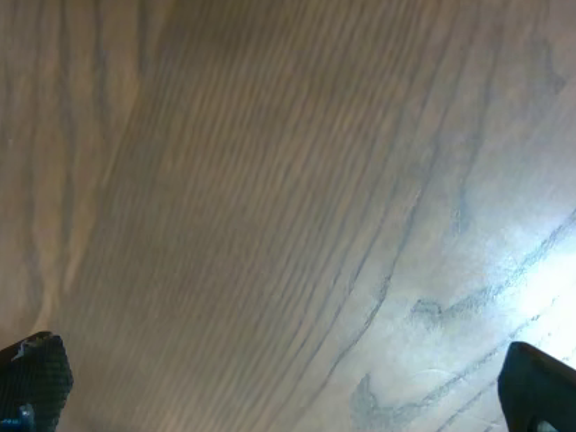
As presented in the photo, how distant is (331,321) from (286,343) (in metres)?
0.03

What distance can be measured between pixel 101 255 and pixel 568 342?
262 millimetres

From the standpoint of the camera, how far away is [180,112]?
0.763 ft

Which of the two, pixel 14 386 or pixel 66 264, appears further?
pixel 66 264

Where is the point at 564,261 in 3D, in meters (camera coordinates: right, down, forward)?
(0.136, 0.022, 0.224)

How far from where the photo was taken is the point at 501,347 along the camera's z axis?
0.797 ft

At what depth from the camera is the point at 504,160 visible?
21.5 centimetres

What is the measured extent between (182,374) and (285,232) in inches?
4.68

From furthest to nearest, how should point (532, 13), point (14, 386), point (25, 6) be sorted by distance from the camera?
point (25, 6) > point (532, 13) > point (14, 386)

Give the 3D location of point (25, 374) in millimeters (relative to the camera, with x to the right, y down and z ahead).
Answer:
(-48, 29, 81)

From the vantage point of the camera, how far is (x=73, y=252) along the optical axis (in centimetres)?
27.1

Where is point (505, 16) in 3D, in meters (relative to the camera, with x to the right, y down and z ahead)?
(0.095, -0.088, 0.197)

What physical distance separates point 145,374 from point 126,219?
104 millimetres

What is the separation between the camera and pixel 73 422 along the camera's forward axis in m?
0.31

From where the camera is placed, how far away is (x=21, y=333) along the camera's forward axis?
298 millimetres

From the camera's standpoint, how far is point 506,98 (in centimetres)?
20.7

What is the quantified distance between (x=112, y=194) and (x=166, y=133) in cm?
5.0

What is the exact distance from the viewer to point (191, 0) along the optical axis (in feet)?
0.71

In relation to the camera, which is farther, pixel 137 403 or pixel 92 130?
pixel 137 403

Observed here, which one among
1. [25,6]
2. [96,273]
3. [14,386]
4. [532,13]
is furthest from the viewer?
[96,273]

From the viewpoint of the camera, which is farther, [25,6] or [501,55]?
[25,6]

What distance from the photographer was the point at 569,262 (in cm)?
22.4

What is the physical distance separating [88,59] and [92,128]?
0.04 meters
